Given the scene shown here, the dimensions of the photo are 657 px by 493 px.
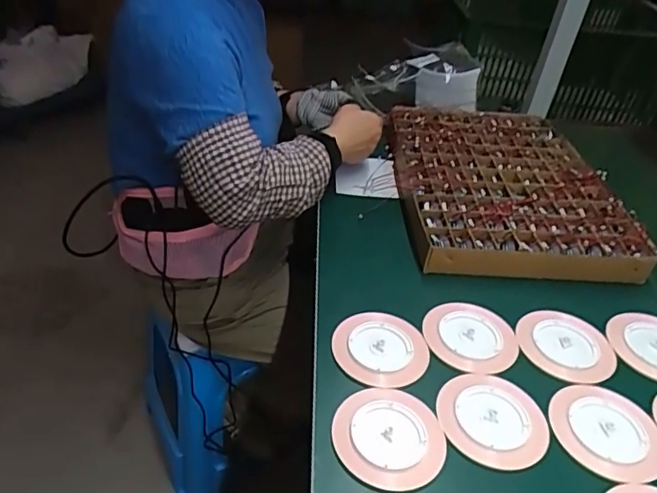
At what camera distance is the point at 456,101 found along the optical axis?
101.5 centimetres

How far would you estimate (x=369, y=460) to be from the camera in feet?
1.554

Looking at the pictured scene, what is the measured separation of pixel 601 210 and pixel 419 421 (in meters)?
0.450

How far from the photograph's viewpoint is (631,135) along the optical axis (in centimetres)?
129.3

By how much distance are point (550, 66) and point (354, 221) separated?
1.786 ft

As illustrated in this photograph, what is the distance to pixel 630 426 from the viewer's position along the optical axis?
1.719 ft

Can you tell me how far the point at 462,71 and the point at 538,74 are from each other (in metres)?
0.159

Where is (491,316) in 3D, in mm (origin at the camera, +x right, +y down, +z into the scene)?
(189, 81, 629)

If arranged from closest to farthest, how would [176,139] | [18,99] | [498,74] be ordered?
[176,139]
[498,74]
[18,99]

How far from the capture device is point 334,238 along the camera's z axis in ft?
2.440

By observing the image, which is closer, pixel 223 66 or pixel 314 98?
pixel 223 66

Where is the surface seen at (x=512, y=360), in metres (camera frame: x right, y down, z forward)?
(0.197, 0.122, 0.583)

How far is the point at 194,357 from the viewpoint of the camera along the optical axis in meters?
0.908

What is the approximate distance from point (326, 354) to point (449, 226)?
0.847ft

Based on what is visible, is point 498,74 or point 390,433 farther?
point 498,74

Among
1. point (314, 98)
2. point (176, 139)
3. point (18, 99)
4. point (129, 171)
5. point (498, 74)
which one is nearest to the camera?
point (176, 139)

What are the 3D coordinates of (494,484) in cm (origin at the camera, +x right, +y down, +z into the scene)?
(14.3, 20.6, 46.9)

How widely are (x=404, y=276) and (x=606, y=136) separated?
895 millimetres

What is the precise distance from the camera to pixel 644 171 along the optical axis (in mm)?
1257

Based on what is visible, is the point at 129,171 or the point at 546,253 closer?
the point at 546,253

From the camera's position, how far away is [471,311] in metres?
0.632

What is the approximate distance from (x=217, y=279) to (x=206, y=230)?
9.6cm

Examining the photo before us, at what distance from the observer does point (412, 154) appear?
861mm
